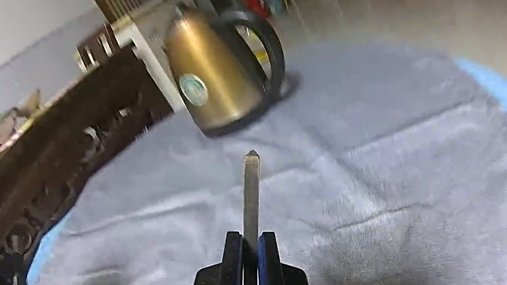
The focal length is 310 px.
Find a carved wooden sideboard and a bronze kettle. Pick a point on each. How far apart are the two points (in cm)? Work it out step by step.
Carved wooden sideboard: pixel (38, 175), depth ≈ 56.1 cm
Bronze kettle: pixel (225, 87), depth ≈ 47.2 cm
Gap in the image plane ≈ 43.5 cm
Depth gap = 56.1 − 47.2 = 8.9 cm
Total distance = √(gap in the image plane² + depth gap²) = √(43.5² + 8.9²) = 44.4 cm
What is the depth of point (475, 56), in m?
1.295
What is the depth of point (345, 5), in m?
2.864
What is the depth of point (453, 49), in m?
1.433
